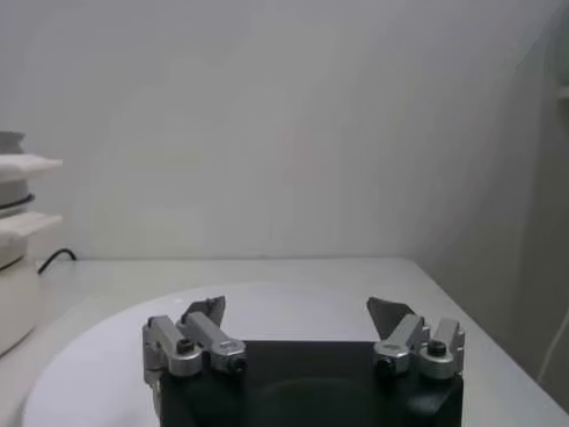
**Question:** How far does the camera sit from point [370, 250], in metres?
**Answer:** 0.678 m

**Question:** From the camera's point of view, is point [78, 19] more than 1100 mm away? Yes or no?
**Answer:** no

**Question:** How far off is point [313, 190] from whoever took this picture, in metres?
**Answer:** 0.657 m

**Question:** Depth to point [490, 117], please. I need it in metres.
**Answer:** 0.639 m

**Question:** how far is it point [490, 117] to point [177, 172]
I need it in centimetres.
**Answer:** 53.8 cm

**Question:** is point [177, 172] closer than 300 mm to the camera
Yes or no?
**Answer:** no

